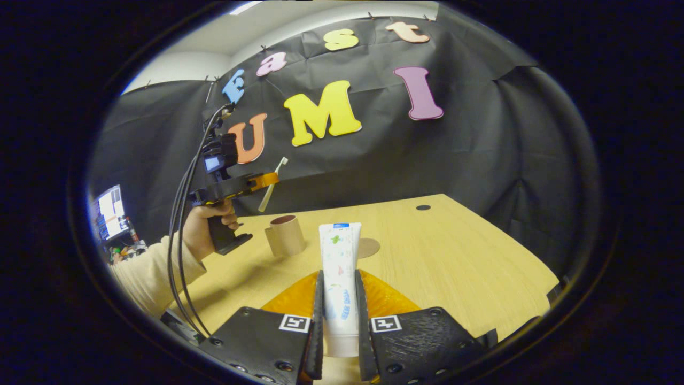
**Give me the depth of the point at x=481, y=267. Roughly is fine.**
20 centimeters.

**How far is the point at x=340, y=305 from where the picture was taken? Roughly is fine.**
Estimated at 10 centimeters.

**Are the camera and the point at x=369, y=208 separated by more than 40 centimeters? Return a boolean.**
True

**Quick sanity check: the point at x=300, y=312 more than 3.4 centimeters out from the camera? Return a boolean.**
True

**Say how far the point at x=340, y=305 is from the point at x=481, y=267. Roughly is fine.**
26 centimeters

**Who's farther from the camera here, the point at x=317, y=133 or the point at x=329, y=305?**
the point at x=317, y=133

